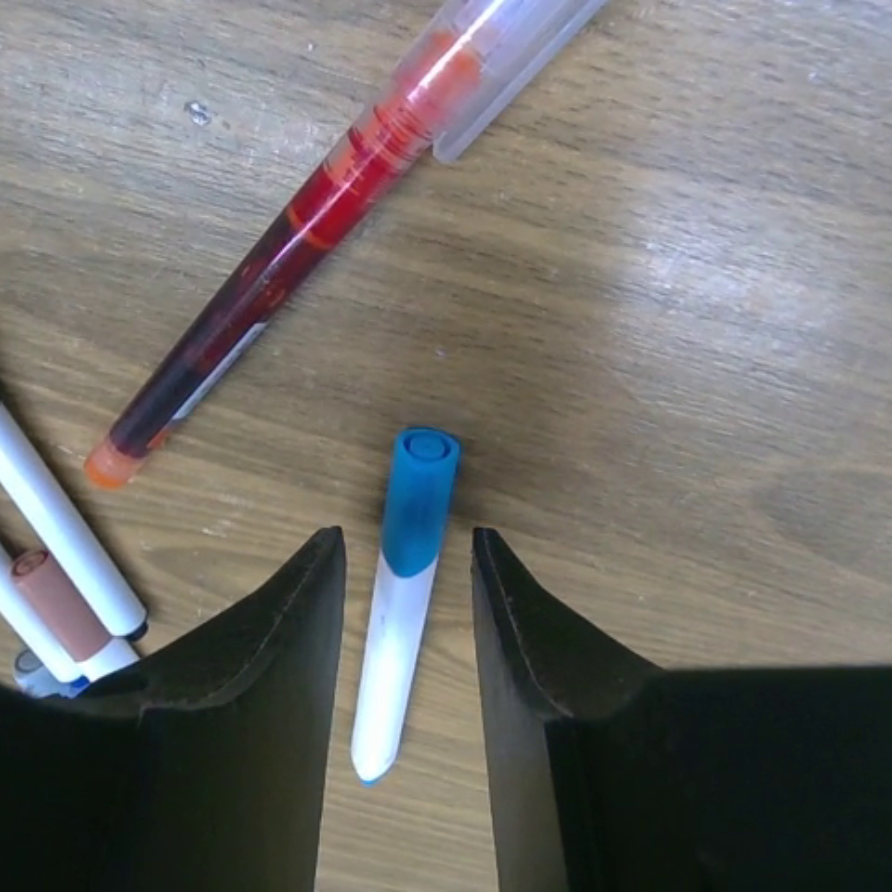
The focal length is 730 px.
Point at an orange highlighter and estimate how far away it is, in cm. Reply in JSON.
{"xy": [482, 47], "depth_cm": 9.5}
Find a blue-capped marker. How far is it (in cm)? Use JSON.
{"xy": [424, 463], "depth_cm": 13.6}
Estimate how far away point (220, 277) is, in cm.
12.8
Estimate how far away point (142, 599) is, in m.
0.187
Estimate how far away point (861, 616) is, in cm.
15.9
